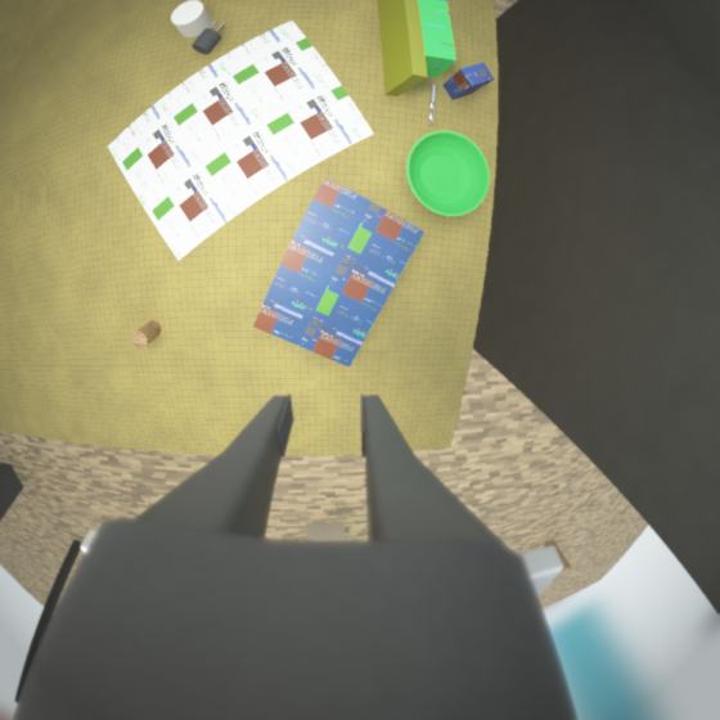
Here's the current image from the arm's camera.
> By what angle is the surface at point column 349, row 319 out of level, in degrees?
0 degrees.
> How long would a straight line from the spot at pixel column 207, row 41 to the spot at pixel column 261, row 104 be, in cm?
12 cm.
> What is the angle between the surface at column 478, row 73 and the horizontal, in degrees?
0 degrees.
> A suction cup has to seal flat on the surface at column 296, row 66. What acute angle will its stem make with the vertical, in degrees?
0 degrees.
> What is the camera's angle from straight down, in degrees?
25 degrees.
